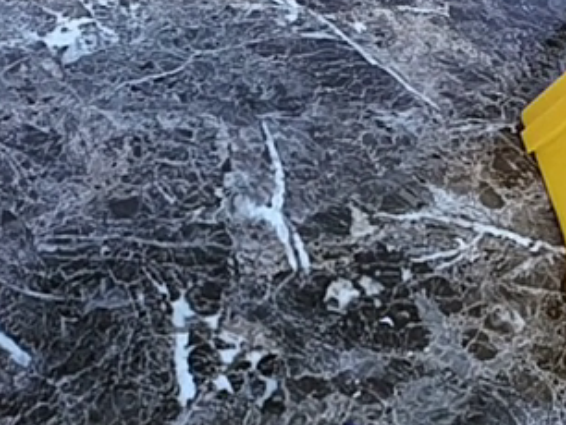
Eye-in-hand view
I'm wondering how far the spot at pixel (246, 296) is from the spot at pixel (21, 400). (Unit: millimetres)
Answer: roughly 91 millimetres
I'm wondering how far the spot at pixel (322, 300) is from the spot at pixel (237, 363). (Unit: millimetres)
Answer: roughly 45 millimetres
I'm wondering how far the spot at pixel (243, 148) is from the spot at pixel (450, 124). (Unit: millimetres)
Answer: roughly 124 millimetres
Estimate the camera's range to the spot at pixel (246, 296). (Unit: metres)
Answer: Around 0.24 metres.
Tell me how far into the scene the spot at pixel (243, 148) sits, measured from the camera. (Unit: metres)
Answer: About 0.27 metres from the camera.
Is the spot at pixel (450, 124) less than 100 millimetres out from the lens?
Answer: nope
